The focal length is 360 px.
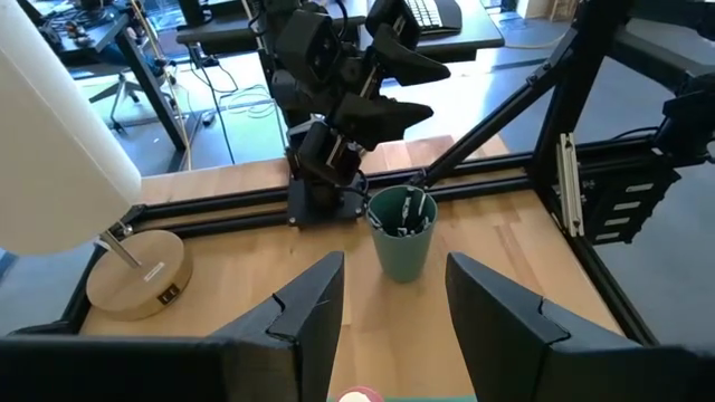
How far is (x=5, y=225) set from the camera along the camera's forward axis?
0.354 meters

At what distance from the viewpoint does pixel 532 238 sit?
540 mm

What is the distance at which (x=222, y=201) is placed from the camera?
63.0cm

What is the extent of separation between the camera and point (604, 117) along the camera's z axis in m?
2.043

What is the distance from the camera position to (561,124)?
20.32 inches

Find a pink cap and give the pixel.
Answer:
(358,393)

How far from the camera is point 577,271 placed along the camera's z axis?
49.7 cm

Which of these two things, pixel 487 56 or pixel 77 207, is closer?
pixel 77 207

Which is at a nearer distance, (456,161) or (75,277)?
(456,161)

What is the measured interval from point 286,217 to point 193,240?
160 mm

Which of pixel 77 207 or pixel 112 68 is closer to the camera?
pixel 77 207

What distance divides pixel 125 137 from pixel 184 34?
5.962 feet

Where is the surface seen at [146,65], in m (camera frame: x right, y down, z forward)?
(-1.080, -0.704, 1.809)

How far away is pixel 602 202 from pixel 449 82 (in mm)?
1995

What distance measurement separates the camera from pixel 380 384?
1.383ft

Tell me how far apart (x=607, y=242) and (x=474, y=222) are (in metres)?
0.342

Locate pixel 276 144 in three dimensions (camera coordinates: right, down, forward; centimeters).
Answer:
(-49.3, -35.2, 211.5)

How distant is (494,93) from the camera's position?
231.4 cm
